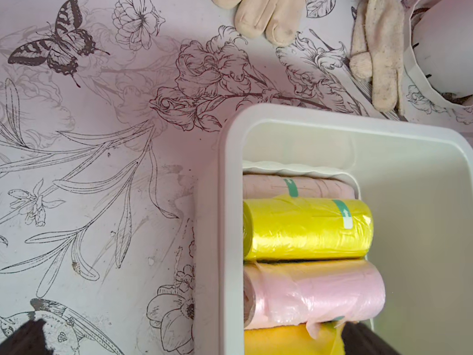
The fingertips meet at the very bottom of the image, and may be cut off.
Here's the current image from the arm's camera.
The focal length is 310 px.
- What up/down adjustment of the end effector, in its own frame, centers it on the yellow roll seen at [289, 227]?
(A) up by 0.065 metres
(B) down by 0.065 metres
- B
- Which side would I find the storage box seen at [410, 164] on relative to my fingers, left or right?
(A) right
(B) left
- A
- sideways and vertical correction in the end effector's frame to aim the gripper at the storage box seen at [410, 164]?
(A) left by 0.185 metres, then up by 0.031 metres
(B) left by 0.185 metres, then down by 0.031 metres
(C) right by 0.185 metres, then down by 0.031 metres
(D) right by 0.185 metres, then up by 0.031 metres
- C
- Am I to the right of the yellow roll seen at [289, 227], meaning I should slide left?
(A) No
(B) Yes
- A
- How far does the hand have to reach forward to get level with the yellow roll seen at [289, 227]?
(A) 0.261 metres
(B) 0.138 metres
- B
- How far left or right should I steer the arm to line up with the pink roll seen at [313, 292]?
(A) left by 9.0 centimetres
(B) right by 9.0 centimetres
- B
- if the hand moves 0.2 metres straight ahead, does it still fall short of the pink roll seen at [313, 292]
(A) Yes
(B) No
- B
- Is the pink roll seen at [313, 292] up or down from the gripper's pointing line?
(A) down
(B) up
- A
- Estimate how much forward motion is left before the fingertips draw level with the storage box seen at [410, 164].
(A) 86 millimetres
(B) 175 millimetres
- B
